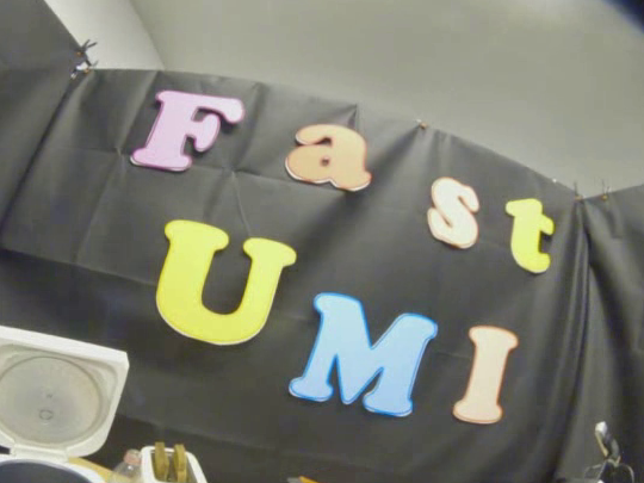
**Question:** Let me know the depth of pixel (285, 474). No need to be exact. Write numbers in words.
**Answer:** eighty-two centimetres

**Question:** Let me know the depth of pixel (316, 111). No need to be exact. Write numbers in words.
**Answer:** one hundred twenty-two centimetres

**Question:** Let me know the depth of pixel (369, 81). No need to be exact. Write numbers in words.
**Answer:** two hundred eighty-nine centimetres

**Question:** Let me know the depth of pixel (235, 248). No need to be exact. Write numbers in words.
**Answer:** one hundred one centimetres

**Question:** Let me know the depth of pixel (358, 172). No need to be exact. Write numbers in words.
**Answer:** one hundred fifteen centimetres

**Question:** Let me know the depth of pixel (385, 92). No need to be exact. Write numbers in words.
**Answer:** three hundred centimetres

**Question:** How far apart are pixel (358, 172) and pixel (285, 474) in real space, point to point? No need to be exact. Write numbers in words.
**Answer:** ninety-nine centimetres

